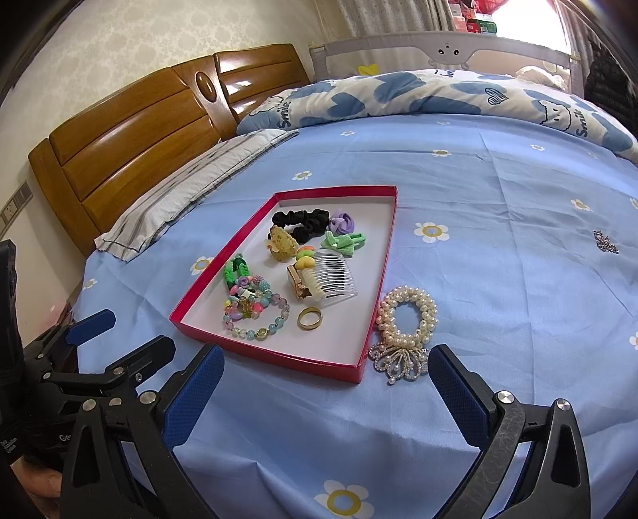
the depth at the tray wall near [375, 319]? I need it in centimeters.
19.6 centimeters

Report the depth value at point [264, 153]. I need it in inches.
29.5 inches

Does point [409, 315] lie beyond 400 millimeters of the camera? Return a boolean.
false

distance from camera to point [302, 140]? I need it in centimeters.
74.6 centimeters

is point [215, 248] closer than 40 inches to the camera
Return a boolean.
true

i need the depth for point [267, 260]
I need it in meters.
0.314 meters

